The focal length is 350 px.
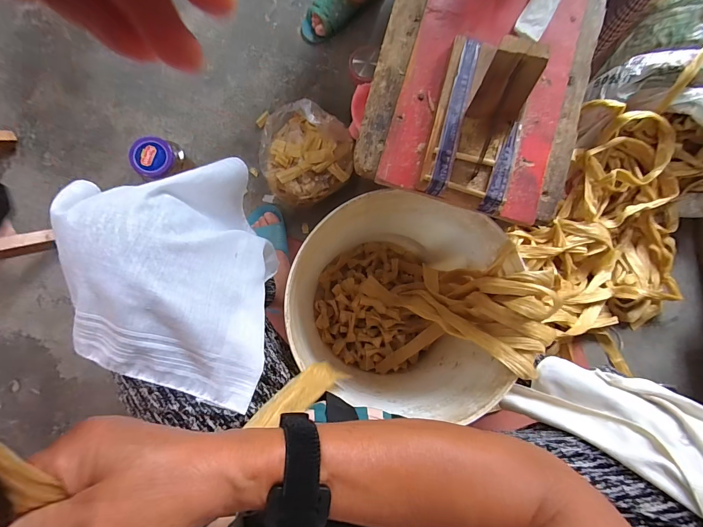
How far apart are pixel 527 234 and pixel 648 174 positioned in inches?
10.76

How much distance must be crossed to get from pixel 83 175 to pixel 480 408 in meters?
0.905

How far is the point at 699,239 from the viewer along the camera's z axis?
825 mm

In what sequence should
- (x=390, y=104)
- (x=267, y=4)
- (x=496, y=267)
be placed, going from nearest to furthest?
(x=390, y=104)
(x=496, y=267)
(x=267, y=4)

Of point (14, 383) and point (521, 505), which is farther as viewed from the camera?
point (14, 383)

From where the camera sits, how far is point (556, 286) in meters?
0.727

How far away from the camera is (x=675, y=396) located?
1.360ft

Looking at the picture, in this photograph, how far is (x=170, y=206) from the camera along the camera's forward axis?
0.353 metres

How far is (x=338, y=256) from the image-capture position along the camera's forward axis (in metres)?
0.731

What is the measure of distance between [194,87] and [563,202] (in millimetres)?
876

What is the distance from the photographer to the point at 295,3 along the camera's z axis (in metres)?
0.840

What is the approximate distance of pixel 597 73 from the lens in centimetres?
72.3

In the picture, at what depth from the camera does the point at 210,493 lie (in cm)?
18.0

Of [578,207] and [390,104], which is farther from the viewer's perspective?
[578,207]

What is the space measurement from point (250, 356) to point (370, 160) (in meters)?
0.238

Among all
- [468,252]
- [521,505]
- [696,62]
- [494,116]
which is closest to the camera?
[521,505]

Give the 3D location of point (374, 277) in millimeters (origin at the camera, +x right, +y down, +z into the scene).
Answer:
(45, 27, 688)

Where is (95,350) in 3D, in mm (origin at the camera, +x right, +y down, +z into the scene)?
(-233, 80, 319)

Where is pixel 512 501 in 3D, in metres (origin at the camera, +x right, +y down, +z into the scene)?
(0.096, 0.142, 0.209)

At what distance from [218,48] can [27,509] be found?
2.982 feet

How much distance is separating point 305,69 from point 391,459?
2.779 feet

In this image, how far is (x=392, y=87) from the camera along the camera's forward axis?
0.374 metres

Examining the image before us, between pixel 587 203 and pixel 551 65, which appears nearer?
pixel 551 65
